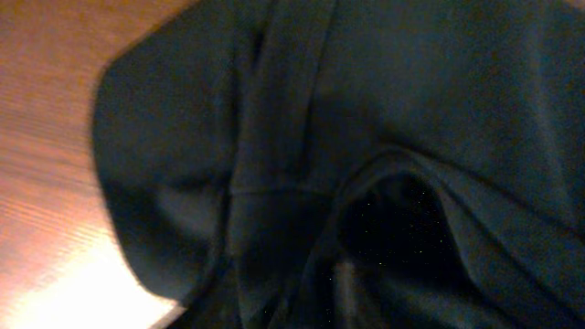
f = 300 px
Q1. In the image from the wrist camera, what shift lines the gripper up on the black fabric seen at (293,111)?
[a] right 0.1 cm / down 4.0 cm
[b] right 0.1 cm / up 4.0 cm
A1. b

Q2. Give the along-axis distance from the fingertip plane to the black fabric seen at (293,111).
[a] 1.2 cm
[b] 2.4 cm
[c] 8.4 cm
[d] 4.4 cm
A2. d

